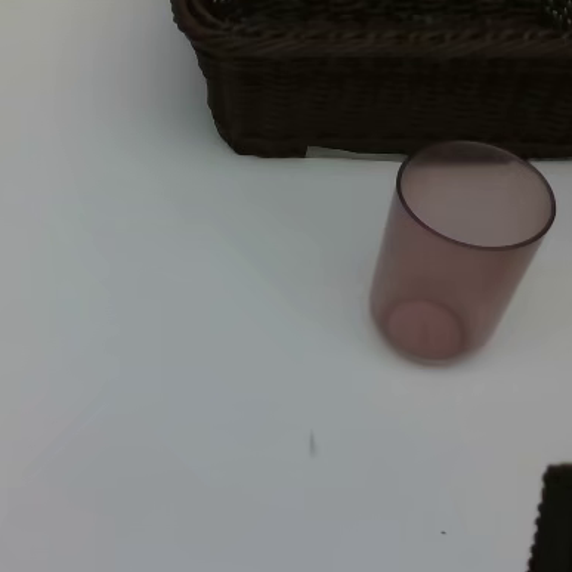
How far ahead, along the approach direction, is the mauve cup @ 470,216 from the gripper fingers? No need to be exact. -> 12 inches.
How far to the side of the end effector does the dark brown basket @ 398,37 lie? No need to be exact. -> 4 inches to the right.
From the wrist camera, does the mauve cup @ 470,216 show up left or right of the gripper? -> Right.
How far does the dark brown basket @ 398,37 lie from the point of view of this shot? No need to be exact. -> 18 inches.
